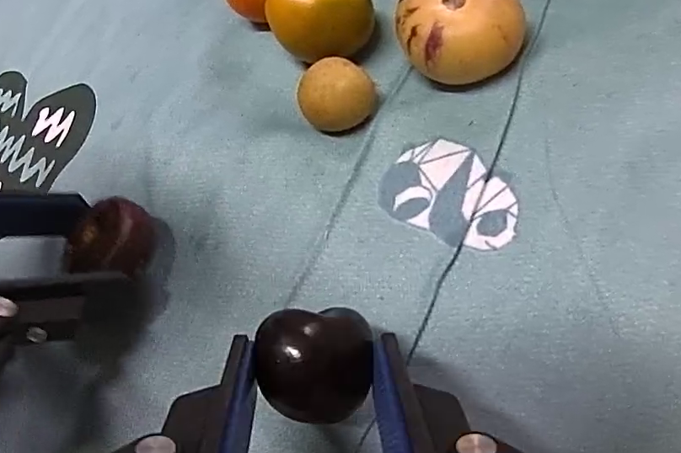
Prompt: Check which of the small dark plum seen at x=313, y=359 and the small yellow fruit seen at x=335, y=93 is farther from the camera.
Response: the small yellow fruit

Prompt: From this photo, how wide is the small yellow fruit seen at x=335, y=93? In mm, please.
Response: 26mm

